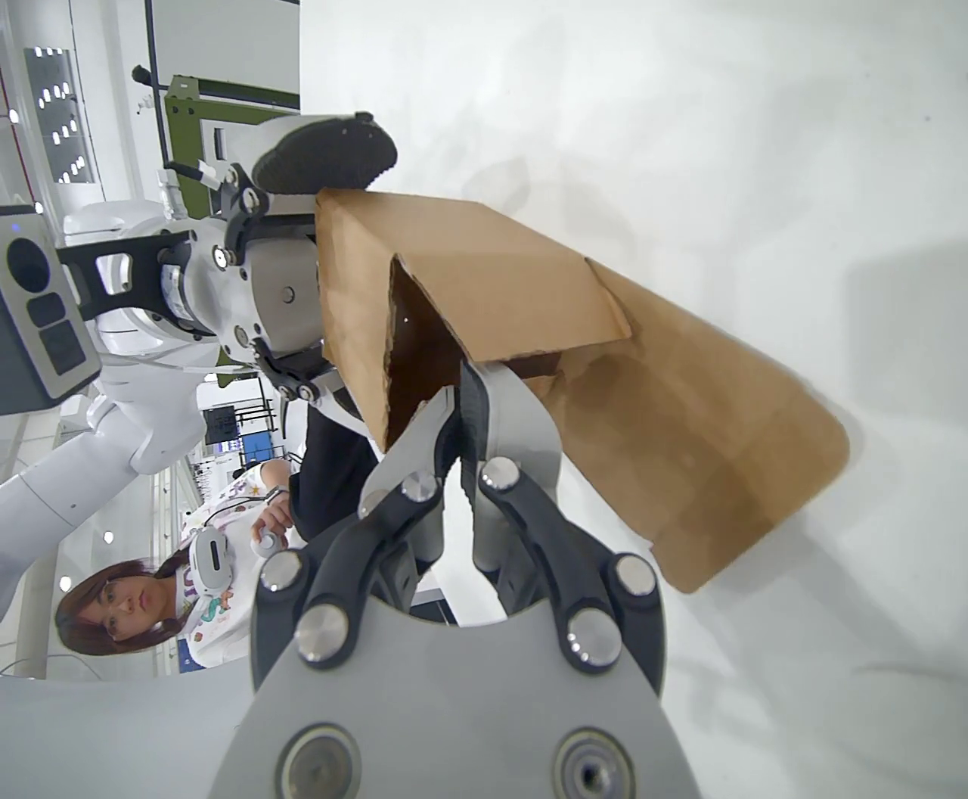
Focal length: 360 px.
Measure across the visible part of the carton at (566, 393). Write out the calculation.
True span ≈ 18.8 cm
Endpoints: (319, 271), (799, 508)
Span in the image = √((799 − 319)² + (508 − 271)²) = 535 px
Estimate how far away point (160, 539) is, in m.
4.587
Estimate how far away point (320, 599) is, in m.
0.060
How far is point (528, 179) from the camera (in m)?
0.158
